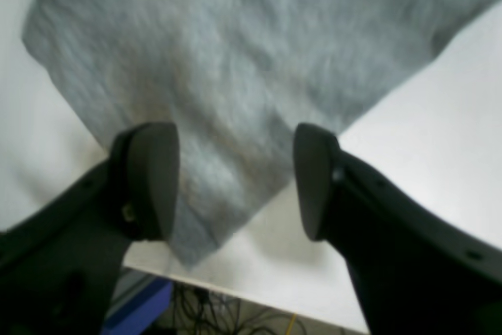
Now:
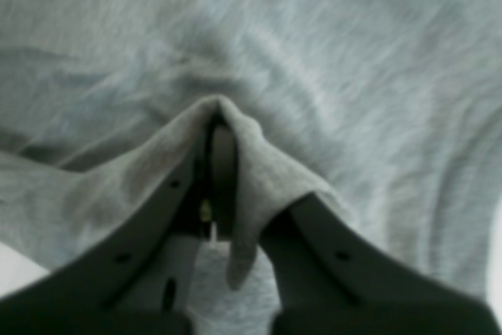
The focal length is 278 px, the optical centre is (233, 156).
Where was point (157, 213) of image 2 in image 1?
on the gripper
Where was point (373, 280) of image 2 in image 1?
on the gripper
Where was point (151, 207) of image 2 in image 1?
on the gripper
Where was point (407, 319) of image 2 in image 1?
on the gripper
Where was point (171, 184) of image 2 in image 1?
on the gripper
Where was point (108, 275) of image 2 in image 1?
on the gripper
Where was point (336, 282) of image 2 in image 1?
on the gripper
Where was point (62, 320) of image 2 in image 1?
on the gripper
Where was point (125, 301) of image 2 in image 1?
on the gripper
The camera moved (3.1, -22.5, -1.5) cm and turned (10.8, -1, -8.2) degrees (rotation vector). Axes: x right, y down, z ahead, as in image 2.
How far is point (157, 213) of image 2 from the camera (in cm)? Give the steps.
In image 1: it moves with the camera, so can't triangulate
Estimated depth ≈ 7.2 cm
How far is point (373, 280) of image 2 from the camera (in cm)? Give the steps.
In image 1: it moves with the camera, so can't triangulate
Estimated depth ≈ 5.2 cm
